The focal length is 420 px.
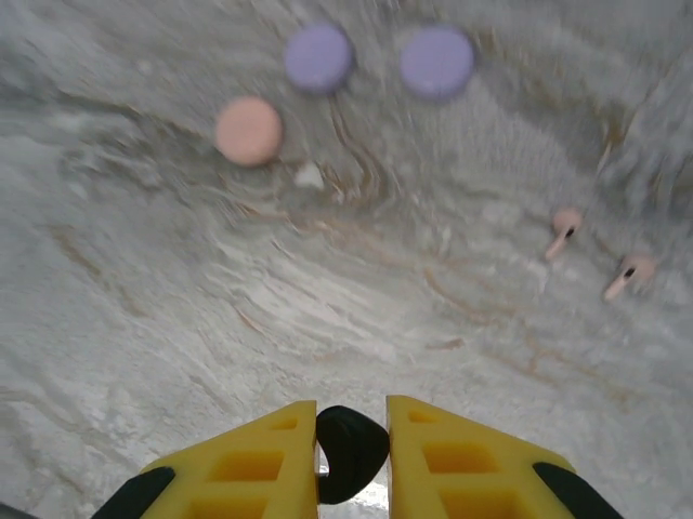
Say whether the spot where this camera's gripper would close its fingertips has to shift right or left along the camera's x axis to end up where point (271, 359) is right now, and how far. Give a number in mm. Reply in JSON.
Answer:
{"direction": "left", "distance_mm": 54}

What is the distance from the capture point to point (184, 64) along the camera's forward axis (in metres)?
0.341

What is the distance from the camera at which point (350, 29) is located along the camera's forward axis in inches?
12.30

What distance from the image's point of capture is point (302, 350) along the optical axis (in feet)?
0.947

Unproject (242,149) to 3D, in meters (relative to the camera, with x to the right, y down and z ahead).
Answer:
(-0.075, -0.078, 0.298)

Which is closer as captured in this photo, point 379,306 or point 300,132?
point 379,306

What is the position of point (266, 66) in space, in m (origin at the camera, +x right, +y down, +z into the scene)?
(-0.062, -0.149, 0.324)

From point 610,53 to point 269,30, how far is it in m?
0.242

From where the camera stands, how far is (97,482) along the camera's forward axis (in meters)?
0.310

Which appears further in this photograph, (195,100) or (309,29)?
(195,100)

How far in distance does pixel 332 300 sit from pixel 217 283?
0.089m

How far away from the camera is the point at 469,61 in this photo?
0.271 meters

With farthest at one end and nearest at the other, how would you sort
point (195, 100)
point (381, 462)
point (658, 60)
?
point (195, 100) > point (658, 60) > point (381, 462)

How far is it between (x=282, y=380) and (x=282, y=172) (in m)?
0.148

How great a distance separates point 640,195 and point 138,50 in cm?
39.4

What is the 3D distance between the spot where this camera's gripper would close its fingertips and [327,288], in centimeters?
19.9

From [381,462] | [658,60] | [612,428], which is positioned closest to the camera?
[381,462]

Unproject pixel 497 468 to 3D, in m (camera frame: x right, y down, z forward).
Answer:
(0.023, 0.032, 0.064)

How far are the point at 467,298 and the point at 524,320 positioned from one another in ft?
0.120

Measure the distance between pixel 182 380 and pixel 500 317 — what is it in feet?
0.740

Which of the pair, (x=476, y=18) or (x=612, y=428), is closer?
(x=612, y=428)

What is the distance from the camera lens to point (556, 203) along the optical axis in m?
0.265

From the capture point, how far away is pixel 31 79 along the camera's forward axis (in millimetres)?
375

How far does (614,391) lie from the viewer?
244 mm

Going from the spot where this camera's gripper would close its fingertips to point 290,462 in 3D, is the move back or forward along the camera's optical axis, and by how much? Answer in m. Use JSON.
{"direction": "back", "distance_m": 0.028}

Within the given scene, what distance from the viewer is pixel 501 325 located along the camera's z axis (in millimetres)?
263

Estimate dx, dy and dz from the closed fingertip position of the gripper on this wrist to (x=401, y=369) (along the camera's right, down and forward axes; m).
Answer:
(0.033, 0.035, 0.179)
